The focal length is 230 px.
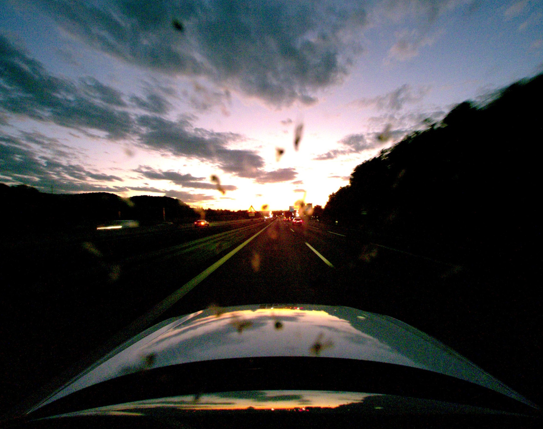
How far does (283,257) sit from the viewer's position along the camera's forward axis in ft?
29.1

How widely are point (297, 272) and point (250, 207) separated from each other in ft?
79.7

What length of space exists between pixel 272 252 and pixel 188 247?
3.59 meters

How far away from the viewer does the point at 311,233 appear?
20.7 m

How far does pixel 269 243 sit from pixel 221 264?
6051mm

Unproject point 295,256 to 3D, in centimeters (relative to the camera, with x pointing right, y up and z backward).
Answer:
(94, -160, -894)

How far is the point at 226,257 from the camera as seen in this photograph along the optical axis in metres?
8.94

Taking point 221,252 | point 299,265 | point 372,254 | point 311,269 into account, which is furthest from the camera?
point 221,252

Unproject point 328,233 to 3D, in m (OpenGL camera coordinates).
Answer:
(5.34, -1.72, -21.66)

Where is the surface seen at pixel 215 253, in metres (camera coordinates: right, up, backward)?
(-2.42, -1.65, -10.09)

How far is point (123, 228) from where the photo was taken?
32.1 meters

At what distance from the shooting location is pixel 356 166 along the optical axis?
59465 mm

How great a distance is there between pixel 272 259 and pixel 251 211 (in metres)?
22.1

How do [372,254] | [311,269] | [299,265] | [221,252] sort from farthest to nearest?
1. [221,252]
2. [372,254]
3. [299,265]
4. [311,269]

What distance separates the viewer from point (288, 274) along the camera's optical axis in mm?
6165

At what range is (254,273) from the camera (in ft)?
20.5

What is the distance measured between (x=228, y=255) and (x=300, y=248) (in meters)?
3.51

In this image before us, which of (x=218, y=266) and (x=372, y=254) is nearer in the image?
(x=218, y=266)

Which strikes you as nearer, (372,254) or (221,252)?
(372,254)

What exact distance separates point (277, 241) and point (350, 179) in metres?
50.3

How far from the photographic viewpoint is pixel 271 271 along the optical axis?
651 cm

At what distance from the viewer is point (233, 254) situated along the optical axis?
9.54 metres

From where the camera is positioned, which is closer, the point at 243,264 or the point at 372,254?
the point at 243,264
